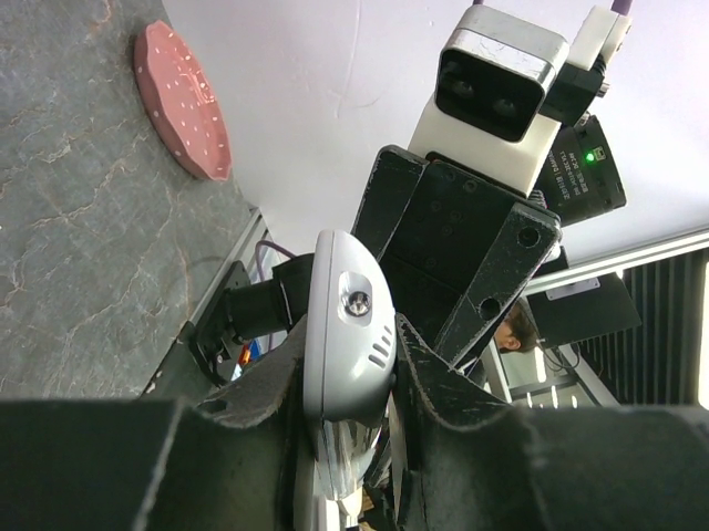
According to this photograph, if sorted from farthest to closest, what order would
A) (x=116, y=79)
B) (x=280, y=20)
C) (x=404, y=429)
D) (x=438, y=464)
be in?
1. (x=280, y=20)
2. (x=116, y=79)
3. (x=404, y=429)
4. (x=438, y=464)

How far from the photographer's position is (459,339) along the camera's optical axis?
0.176 meters

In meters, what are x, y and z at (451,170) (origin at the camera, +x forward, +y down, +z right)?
(0.186, -0.041, 0.039)

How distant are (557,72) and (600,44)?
0.062 ft

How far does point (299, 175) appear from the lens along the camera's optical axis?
2.460 feet

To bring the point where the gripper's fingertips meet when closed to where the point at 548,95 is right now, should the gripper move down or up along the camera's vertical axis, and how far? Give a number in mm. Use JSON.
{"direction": "up", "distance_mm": 85}

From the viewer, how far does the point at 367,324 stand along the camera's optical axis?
8.9 centimetres

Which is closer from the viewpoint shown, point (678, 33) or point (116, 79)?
point (116, 79)

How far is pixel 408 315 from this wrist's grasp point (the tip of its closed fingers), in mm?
65

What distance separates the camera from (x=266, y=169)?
742 millimetres

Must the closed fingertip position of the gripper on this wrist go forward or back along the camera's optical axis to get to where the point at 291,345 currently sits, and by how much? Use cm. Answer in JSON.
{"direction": "back", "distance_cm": 3.9}

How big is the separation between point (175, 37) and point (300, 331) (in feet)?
1.842

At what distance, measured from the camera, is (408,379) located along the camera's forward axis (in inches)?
3.73

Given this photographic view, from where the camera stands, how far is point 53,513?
0.029 meters

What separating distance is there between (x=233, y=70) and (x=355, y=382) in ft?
2.290

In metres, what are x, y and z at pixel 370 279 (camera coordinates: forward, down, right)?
(0.095, 0.003, 0.002)

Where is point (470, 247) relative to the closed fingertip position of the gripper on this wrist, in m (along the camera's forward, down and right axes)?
(0.044, -0.028, 0.051)

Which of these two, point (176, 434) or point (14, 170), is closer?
point (176, 434)

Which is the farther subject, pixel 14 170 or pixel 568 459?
pixel 14 170

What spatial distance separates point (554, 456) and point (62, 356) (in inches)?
12.19

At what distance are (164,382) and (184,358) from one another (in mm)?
42

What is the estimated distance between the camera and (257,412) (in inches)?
2.74

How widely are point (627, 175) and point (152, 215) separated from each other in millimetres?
770

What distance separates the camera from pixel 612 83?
700mm

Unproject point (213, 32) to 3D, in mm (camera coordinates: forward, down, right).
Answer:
(643, -350, -221)

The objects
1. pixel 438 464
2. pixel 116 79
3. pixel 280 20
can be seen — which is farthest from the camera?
pixel 280 20

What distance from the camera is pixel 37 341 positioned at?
252 mm
